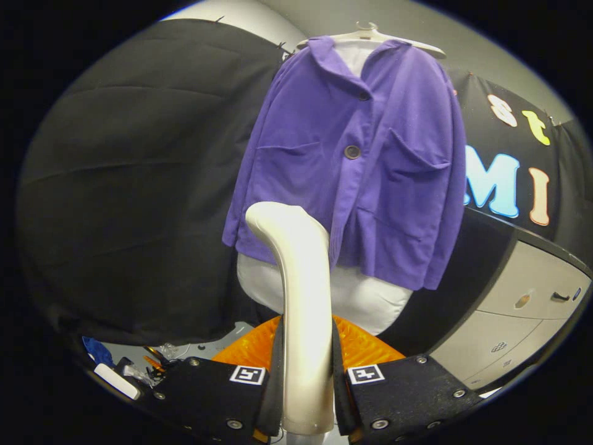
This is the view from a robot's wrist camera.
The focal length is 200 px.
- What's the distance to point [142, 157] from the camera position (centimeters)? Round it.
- It's roughly 54 centimeters from the lens.
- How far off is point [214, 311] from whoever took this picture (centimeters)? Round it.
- It's 90 centimeters away.
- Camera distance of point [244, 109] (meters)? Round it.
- Somewhere near 0.77 meters.
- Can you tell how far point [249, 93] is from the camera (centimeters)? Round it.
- Looks like 76 centimeters.
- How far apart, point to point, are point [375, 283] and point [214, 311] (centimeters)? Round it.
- Around 93 centimeters.
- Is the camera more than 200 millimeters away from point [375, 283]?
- Yes
